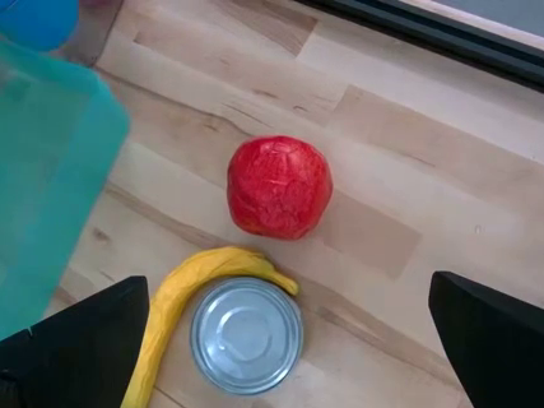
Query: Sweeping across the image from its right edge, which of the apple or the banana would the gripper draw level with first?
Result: the apple
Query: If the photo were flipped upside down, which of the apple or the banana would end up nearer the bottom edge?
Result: the apple
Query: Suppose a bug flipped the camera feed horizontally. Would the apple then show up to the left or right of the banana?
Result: left
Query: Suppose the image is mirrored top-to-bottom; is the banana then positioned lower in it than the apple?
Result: no
